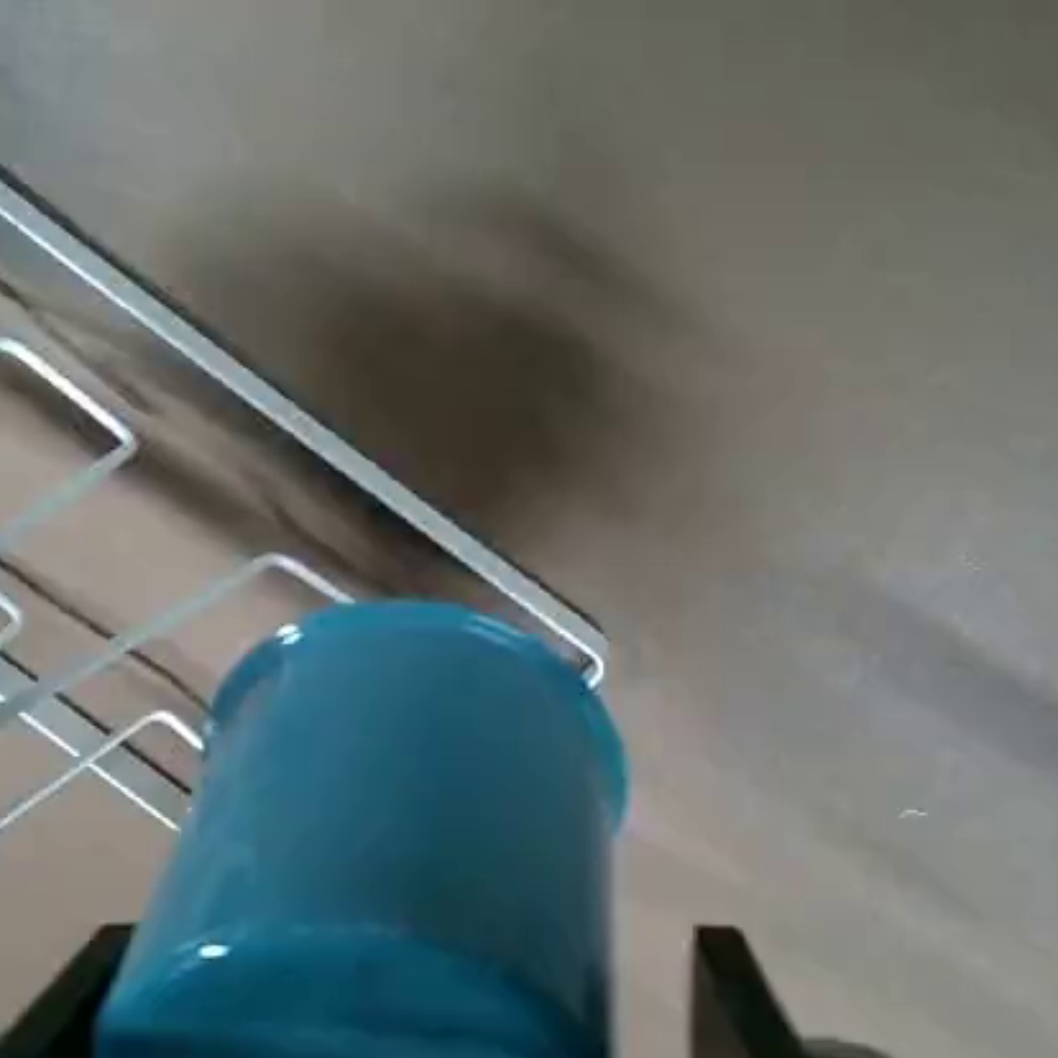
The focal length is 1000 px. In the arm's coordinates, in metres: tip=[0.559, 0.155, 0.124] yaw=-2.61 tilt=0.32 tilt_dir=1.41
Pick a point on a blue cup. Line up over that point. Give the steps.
Blue cup: at (392, 921)
Going straight down, the gripper lands at: (429, 948)
Gap right in the picture ≈ 0.008 m (measured in the arm's xy plane; from this camera angle, the point appears left of the landing spot)
Gap up in the picture ≈ 0.036 m
Picture right, in the arm's axes = (cos(yaw), sin(yaw)) = (cos(-2.61), sin(-2.61)) = (-0.862, -0.507)
Picture up, in the arm's axes = (-sin(yaw), cos(yaw)) = (0.507, -0.862)
Move = gap right × picture right + gap up × picture up = 0.008 × (-0.862, -0.507) + 0.036 × (0.507, -0.862) = (0.011, -0.035) m
Target = tip + move = (0.559, 0.155) + (0.011, -0.035) = (0.570, 0.120) m
Length of the move = √(0.011² + (-0.035)²) = 0.037 m
Lined up before moving (within 0.02 m)? 0.037 ≥ 0.02, so no
